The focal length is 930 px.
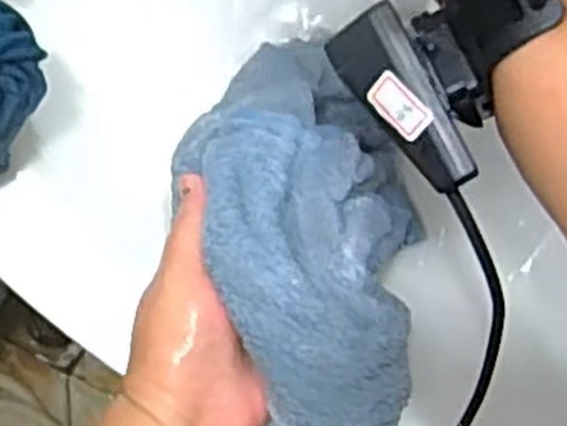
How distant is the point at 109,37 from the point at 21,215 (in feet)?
0.35

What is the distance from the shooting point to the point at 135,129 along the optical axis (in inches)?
19.84

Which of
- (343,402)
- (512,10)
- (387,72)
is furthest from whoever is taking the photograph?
(343,402)

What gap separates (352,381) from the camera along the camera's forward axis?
376 mm

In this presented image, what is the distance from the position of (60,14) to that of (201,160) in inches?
4.69

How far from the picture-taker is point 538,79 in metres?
0.28

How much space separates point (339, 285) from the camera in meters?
0.40

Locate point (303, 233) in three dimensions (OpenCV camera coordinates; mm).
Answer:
(9, 9, 405)

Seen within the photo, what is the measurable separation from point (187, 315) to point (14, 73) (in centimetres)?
11.9

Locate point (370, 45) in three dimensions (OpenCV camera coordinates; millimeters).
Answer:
(30, -58, 333)

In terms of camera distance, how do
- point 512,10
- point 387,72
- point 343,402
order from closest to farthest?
1. point 512,10
2. point 387,72
3. point 343,402

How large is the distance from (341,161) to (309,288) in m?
0.07

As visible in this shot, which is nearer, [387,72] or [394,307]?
[387,72]

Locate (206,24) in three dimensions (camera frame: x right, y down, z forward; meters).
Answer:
(-0.041, -0.101, 0.517)

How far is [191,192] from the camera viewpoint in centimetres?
41.0

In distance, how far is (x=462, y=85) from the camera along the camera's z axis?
319mm

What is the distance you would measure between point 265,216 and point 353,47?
0.310ft

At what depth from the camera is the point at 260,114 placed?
43.0cm

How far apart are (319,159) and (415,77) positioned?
0.344ft

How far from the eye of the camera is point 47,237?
457mm

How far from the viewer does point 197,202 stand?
40.6cm
